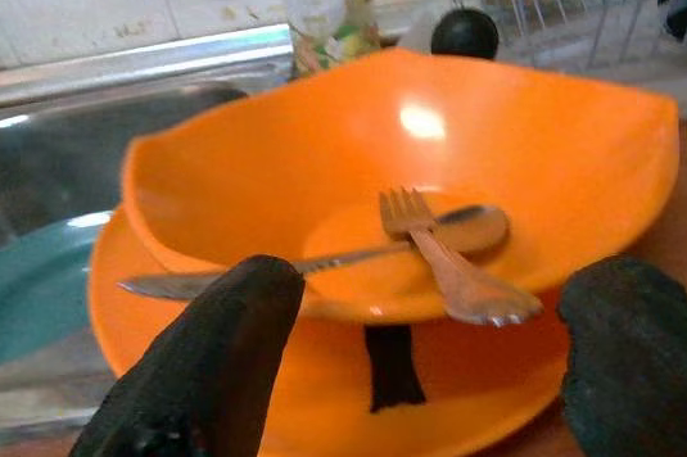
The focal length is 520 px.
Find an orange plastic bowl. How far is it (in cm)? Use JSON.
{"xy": [378, 134], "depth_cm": 27.1}
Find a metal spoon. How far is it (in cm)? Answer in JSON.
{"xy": [471, 230], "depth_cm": 21.8}
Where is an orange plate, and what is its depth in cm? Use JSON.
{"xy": [483, 392], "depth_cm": 15.6}
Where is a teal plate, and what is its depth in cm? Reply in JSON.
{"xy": [32, 279], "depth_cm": 42.3}
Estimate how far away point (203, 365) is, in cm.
6.7
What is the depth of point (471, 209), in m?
0.232
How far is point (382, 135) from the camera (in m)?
0.271
